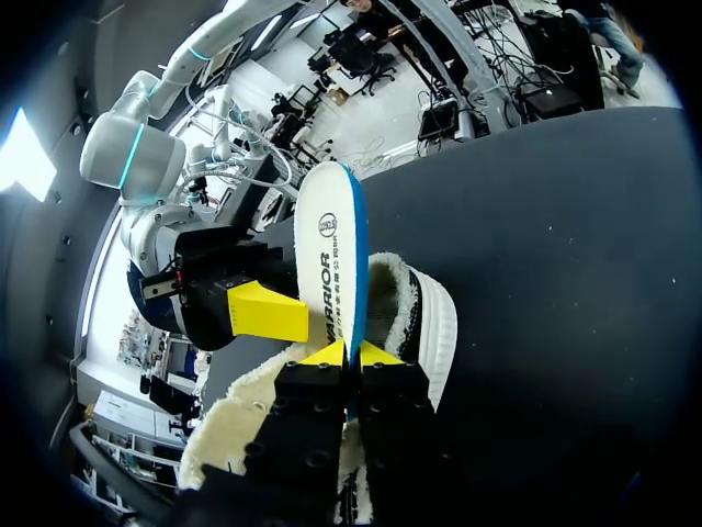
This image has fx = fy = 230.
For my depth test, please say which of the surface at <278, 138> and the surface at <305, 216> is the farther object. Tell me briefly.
The farther one is the surface at <278, 138>.

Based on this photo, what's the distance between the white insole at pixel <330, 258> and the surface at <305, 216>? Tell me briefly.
The distance is about 1.2in.

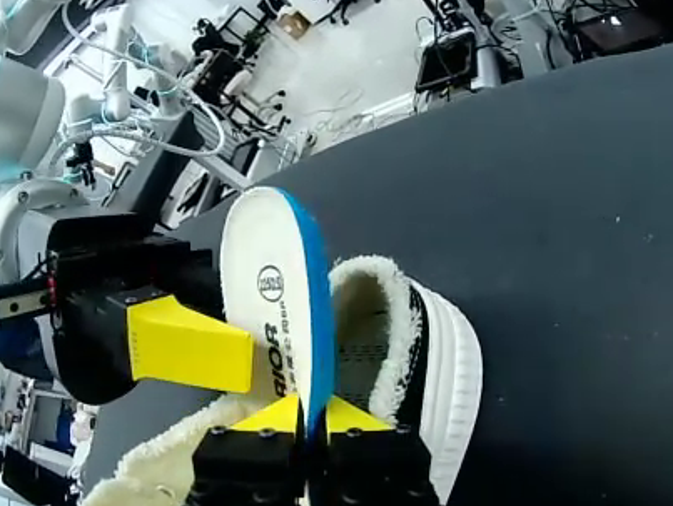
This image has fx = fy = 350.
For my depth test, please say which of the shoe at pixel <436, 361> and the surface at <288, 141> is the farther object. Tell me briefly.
The farther one is the surface at <288, 141>.

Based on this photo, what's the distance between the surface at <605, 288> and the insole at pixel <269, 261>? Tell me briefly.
The distance is about 5.1in.

